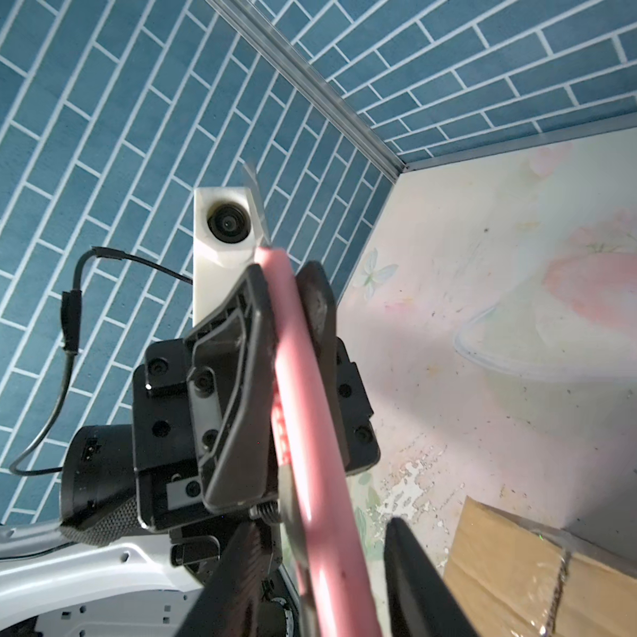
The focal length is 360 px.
Which gripper-frame move puts the fingers right at the brown cardboard express box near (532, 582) (mm)? Roughly is fine. Say it as you would aloud.
One hundred eighteen millimetres to the right, one hundred eleven millimetres down, fifty-three millimetres forward

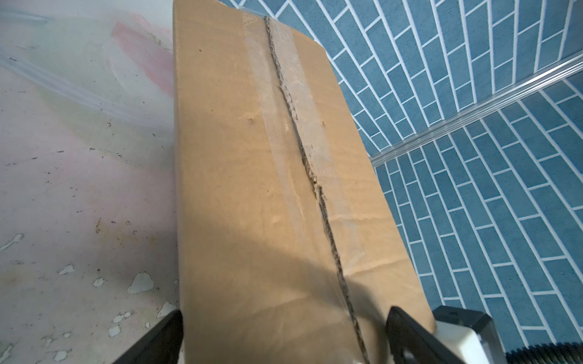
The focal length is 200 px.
Which gripper-frame move puts the fingers right at the box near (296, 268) (mm)? Roughly is fine. Say it as you would aloud.
Seven millimetres to the right, twenty-one millimetres up, seven millimetres forward

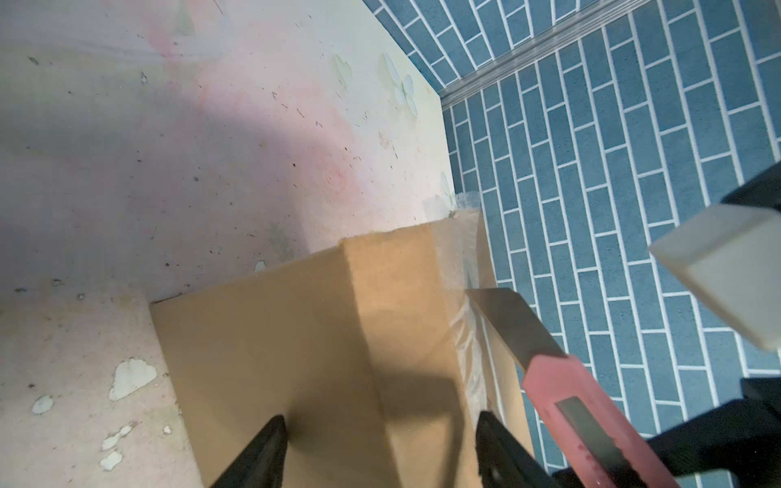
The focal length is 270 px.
Which gripper-frame move puts the fingers right at the box near (348, 341) (mm)? Roughly is fine. Say it as you would aloud.
Eight millimetres to the left, thirty-seven millimetres up, three millimetres back

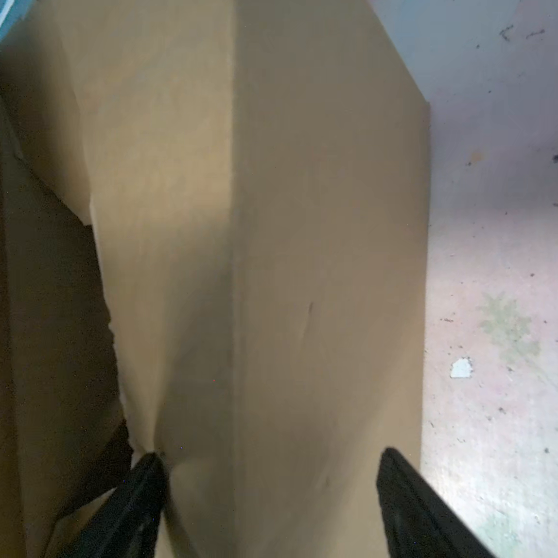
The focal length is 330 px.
Which gripper-frame move puts the fingers right at the box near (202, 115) (mm)? Roughly is fine. Say it as you would aloud.
Twelve millimetres to the left, eighty-six millimetres up, ten millimetres forward

